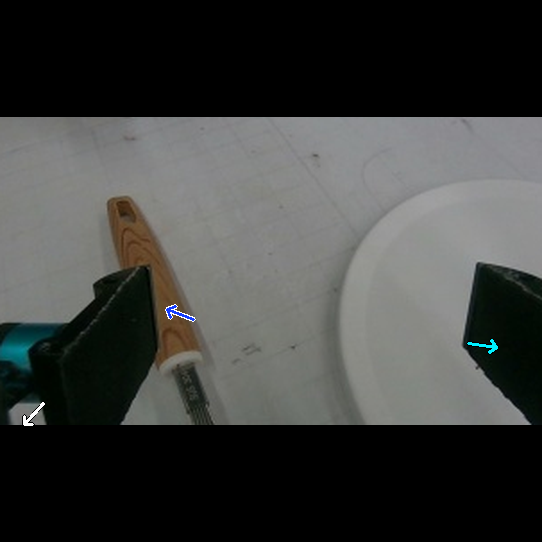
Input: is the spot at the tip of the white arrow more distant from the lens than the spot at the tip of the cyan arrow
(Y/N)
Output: Y.
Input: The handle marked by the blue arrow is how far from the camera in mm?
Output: 184 millimetres.
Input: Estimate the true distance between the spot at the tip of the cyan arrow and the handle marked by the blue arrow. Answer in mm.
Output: 139 millimetres.
